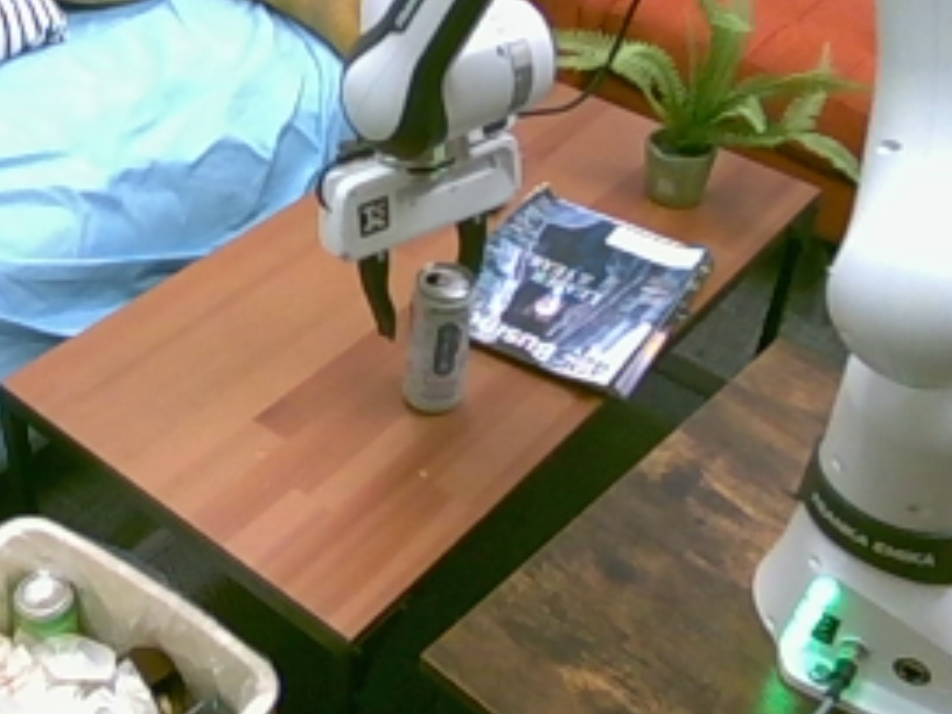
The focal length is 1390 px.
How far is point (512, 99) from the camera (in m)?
1.061
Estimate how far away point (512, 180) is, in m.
1.252
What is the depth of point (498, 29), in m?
1.053
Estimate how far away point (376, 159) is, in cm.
118.2
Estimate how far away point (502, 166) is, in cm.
124.1
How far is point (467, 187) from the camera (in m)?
1.227
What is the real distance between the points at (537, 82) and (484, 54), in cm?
5.7
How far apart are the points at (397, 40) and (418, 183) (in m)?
0.226
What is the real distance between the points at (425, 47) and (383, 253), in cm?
27.6
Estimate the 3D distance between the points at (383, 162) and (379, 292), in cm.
12.0
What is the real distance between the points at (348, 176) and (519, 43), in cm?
19.4
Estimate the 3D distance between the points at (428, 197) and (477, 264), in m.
0.104
